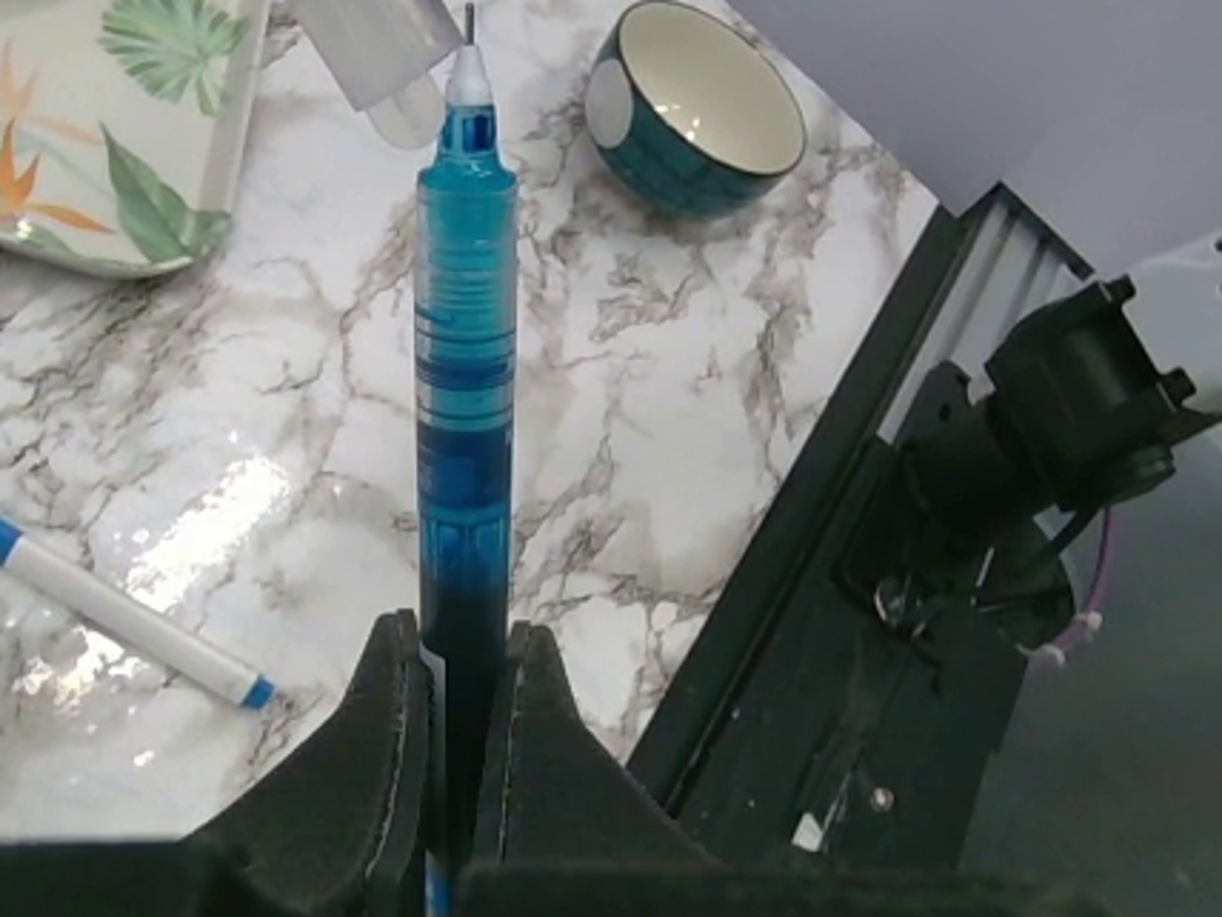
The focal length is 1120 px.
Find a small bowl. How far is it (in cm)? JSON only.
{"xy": [652, 98], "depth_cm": 57.6}
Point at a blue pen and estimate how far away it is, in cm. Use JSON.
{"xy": [469, 189], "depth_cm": 10.0}
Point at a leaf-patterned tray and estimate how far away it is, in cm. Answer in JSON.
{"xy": [24, 84], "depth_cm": 43.1}
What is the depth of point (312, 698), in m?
0.38
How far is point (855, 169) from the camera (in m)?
0.71
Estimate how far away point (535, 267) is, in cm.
52.9
